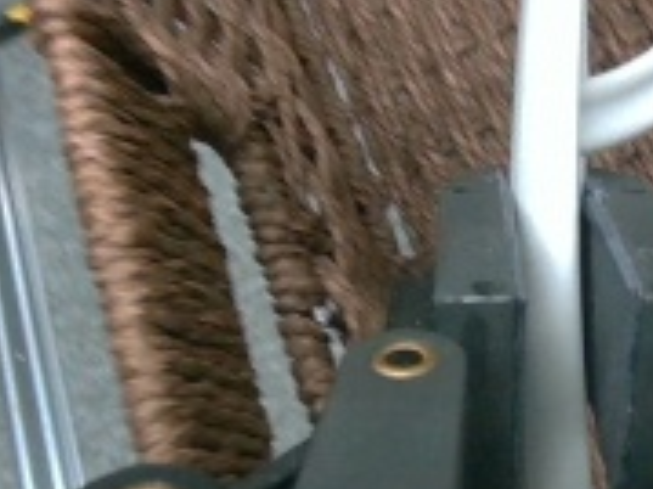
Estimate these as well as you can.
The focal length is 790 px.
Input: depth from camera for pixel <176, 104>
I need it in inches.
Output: Around 5.7 in.
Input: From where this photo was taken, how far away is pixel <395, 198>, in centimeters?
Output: Around 21.8 cm.
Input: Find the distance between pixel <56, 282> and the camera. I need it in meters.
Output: Around 1.124 m.
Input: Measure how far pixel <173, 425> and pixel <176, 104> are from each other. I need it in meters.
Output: Around 0.062 m.
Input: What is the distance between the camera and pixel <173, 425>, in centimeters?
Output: Around 10.6 cm.
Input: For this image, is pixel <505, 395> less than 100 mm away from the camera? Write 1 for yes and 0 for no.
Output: 1
